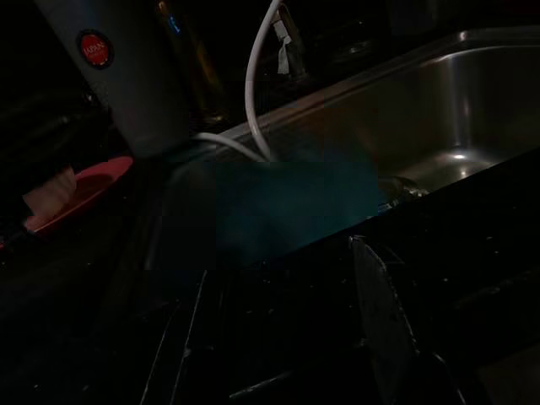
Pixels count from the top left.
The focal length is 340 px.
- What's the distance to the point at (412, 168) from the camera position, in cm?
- 51.1 cm
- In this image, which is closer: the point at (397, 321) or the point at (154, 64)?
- The point at (397, 321)
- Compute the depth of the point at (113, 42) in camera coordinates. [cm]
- 43.3 cm
